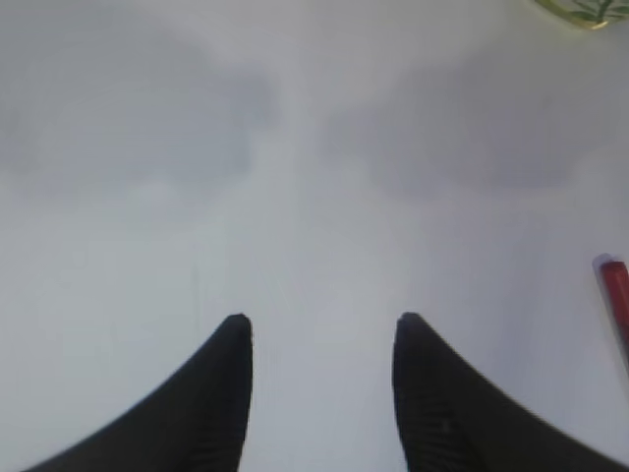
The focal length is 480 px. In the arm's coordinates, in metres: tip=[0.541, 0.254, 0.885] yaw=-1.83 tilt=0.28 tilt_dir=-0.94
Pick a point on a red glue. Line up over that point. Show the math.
Red glue: pixel (615, 294)
Where the gripper would land: (278, 251)
Offset right in the picture ≈ 0.178 m
Offset up in the picture ≈ -0.027 m
Picture right, in the arm's axes = (cos(yaw), sin(yaw)) = (cos(-1.83), sin(-1.83)) = (-0.256, -0.967)
Picture up, in the arm's axes = (-sin(yaw), cos(yaw)) = (0.967, -0.256)
Move = offset right × picture right + offset up × picture up = 0.178 × (-0.256, -0.967) + (-0.027) × (0.967, -0.256) = (-0.072, -0.165) m
Target = tip + move = (0.541, 0.254) + (-0.072, -0.165) = (0.469, 0.089) m
Distance to move = √((-0.072)² + (-0.165)²) = 0.180 m
Lined up to begin with (within 0.02 m)? 0.180 ≥ 0.02, so no
